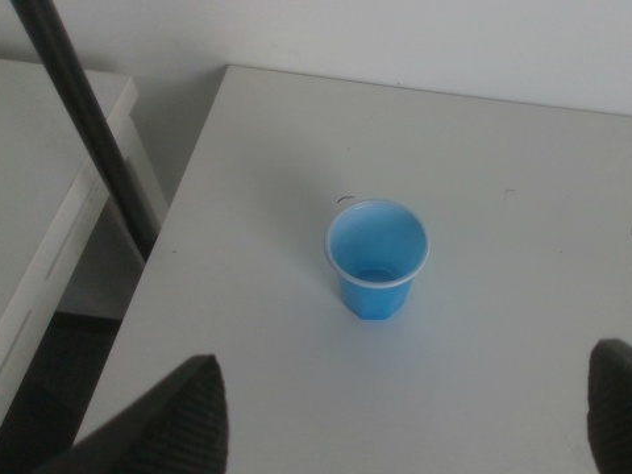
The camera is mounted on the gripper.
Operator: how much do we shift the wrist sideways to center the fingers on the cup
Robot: 0.016 meters to the left.
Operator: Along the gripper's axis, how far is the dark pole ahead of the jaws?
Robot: 0.267 meters.
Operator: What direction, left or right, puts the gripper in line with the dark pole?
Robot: Left.
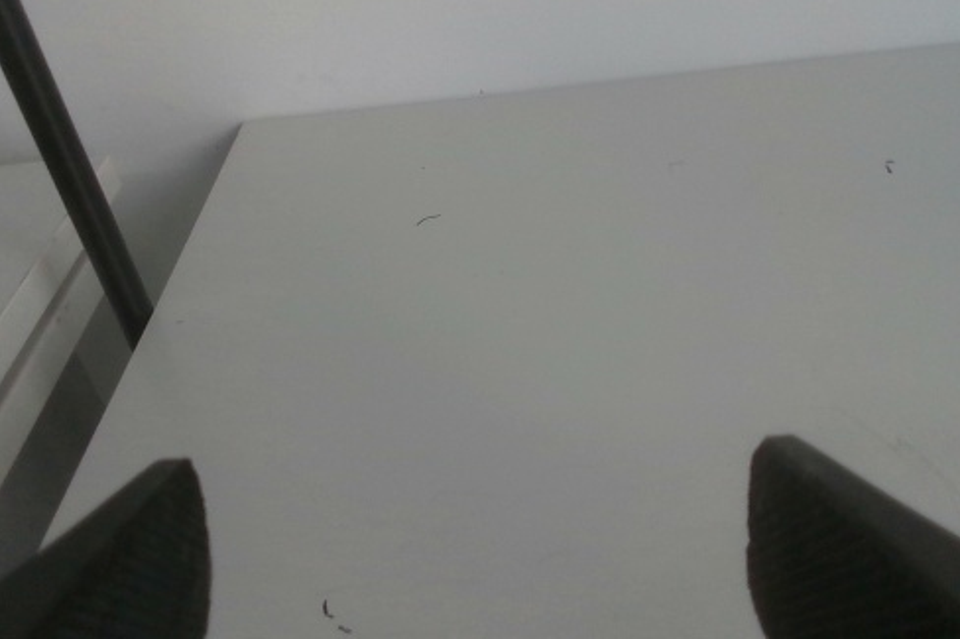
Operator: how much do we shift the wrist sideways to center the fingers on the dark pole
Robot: 0.194 meters to the left.
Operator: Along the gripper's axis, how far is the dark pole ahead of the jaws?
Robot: 0.307 meters.
